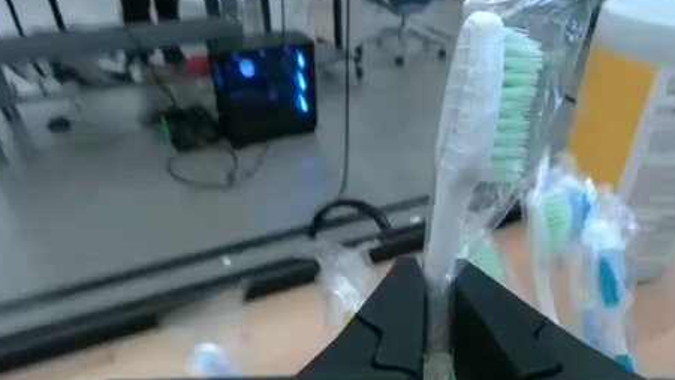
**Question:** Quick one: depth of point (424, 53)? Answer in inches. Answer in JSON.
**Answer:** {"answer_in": 145.2}

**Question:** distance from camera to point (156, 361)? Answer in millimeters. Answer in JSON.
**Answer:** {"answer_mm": 342}

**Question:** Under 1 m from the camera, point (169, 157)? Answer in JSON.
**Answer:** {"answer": false}

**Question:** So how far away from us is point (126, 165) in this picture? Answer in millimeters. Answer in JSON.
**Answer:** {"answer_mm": 2357}

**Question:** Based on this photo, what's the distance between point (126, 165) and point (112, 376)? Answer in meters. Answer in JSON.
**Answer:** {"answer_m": 2.195}

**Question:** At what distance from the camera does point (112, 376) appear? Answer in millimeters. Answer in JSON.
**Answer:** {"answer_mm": 335}

